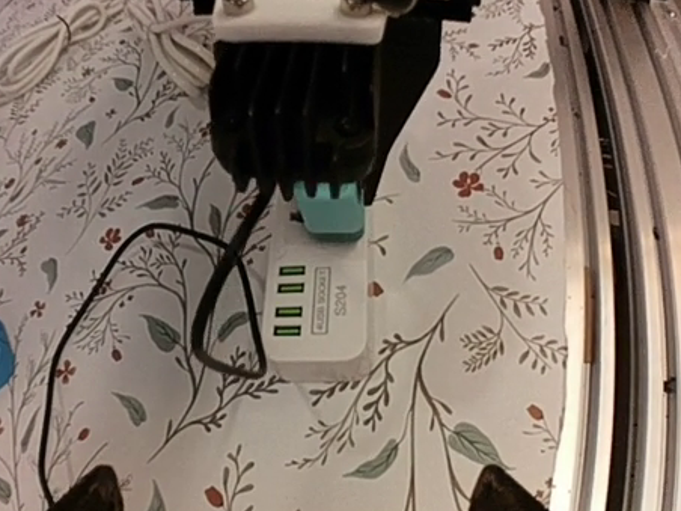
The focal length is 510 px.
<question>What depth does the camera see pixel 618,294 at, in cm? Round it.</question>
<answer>26</answer>
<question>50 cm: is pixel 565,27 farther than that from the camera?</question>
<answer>no</answer>
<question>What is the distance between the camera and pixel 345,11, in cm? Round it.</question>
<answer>10</answer>
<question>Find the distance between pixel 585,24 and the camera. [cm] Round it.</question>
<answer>37</answer>
